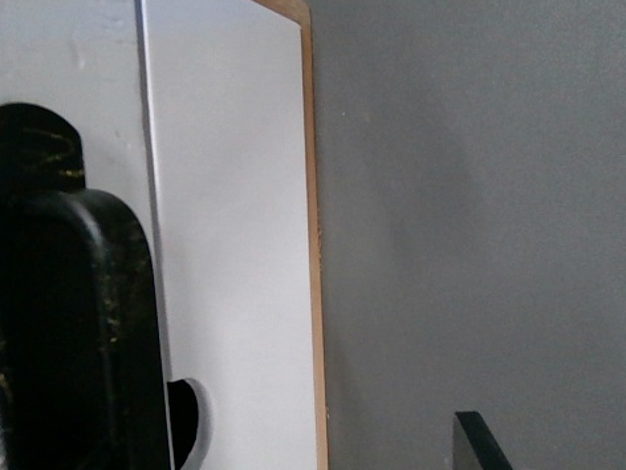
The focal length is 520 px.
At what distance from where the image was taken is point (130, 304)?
121 mm

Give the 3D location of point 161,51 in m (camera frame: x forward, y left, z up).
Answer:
(0.169, 0.049, 0.059)

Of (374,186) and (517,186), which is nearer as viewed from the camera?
(517,186)

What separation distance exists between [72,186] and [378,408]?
0.636 ft

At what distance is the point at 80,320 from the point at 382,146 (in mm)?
165

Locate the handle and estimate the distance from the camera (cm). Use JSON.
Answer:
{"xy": [76, 328], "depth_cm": 13.4}

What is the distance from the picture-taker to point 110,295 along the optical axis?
11.6 cm

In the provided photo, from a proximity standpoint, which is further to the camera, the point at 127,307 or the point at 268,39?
the point at 268,39

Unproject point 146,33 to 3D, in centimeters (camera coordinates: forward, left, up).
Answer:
(16.4, 5.2, 6.2)

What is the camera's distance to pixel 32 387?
0.130 m

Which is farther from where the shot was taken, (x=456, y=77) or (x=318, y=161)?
(x=318, y=161)

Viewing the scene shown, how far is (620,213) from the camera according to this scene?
8.18 inches

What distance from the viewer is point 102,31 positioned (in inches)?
5.93

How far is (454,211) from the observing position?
0.787 feet

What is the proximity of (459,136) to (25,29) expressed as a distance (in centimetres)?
17.3

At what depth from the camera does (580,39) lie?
0.682ft

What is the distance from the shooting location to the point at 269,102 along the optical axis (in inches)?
8.94

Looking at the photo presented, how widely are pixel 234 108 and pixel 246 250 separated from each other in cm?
5.6
